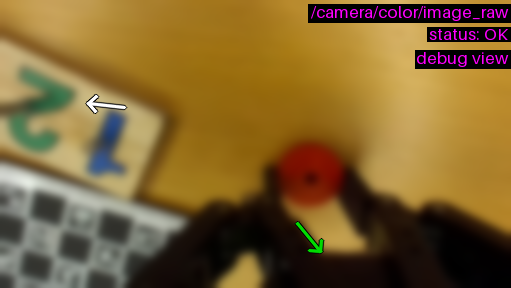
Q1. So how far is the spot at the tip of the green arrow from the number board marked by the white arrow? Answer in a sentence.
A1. The distance of the spot at the tip of the green arrow from the number board marked by the white arrow is about 0.133 meters.

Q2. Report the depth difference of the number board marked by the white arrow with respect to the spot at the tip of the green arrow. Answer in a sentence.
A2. The number board marked by the white arrow is farther from the camera than the spot at the tip of the green arrow by 0.061 meters.

